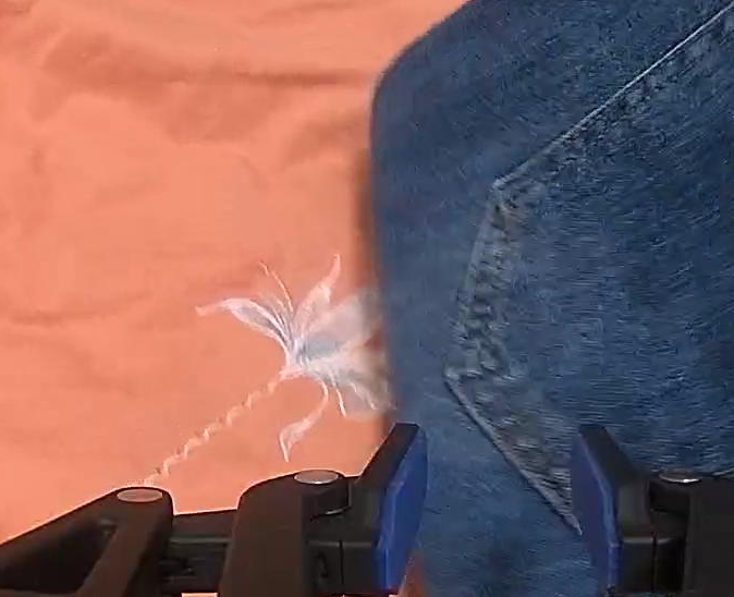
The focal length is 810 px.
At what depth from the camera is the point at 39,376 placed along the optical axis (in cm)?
28.2

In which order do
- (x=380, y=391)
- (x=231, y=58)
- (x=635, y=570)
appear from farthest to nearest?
(x=231, y=58) → (x=380, y=391) → (x=635, y=570)

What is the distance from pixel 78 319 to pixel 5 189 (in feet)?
0.267

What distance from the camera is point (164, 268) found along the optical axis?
312 mm

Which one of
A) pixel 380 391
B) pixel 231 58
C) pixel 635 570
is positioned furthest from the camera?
pixel 231 58

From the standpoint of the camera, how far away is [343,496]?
10.7 centimetres

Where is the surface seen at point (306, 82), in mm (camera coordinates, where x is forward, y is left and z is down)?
(379, 30, -102)

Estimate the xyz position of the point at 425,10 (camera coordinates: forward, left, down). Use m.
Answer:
(0.438, -0.030, -0.161)

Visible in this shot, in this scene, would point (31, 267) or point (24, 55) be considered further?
point (24, 55)

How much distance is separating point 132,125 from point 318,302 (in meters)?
0.134

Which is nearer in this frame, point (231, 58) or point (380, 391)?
point (380, 391)

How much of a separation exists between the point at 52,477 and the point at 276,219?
136mm

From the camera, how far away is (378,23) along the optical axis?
42.2cm

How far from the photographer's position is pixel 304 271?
313 millimetres

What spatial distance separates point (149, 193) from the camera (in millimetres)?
335

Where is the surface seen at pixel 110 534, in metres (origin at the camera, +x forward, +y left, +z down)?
(0.092, 0.031, 0.028)

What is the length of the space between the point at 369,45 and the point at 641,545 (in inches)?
13.80

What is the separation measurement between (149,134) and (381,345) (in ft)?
0.502

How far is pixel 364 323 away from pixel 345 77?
0.461ft

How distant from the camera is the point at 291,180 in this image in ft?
1.127

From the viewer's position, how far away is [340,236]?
32.4 cm

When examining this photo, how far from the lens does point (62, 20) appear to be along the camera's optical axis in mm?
401
